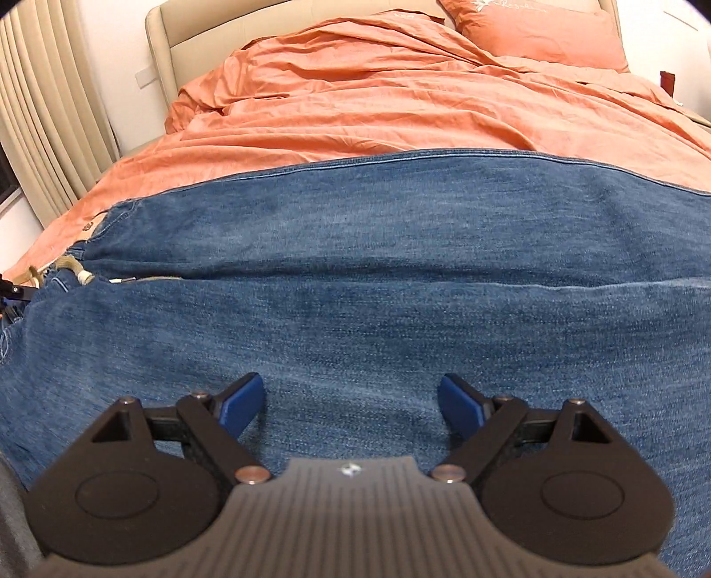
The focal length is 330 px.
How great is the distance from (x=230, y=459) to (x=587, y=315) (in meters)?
0.175

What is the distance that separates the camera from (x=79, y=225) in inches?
17.63

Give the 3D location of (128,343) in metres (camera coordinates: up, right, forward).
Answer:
(-0.033, -0.166, 0.201)

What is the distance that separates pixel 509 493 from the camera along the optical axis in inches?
1.88

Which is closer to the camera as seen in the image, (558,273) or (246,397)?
(246,397)

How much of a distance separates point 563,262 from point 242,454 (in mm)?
223

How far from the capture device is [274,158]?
1.339ft

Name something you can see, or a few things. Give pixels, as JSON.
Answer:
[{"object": "beige headboard", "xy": [196, 31]}]

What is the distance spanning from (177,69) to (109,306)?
1377 mm

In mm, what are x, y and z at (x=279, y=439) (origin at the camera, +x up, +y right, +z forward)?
(-69, -37, 150)

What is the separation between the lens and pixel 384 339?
17.5 centimetres

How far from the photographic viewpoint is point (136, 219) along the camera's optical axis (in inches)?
14.73

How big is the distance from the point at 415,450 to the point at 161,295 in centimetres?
20.5

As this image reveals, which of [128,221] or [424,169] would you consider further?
[128,221]

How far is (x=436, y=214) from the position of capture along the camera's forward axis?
259mm

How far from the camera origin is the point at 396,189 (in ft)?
0.976

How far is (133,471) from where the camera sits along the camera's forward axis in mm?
49

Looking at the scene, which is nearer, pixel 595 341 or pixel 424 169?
pixel 595 341
